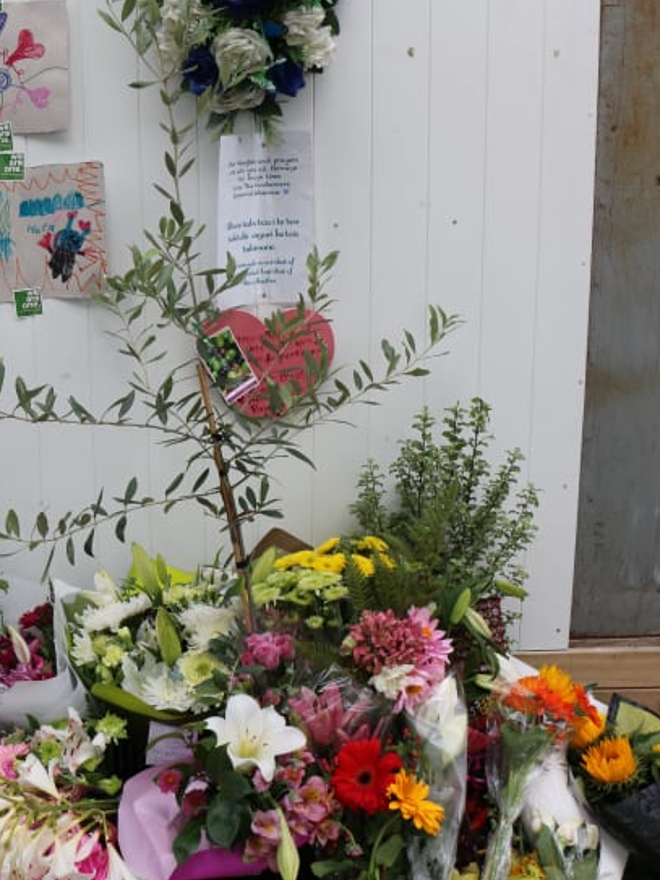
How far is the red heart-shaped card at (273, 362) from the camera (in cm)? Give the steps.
Endpoints: (205, 337), (334, 338)
Real size ≈ 29.7 cm
Apparent size = √((334 - 205)² + (338 - 337)²) = 129 px
Focal length ≈ 1040 px
Distance from the camera = focal length · real size / apparent size = 1040 · 29.7 / 129 = 239.4 cm
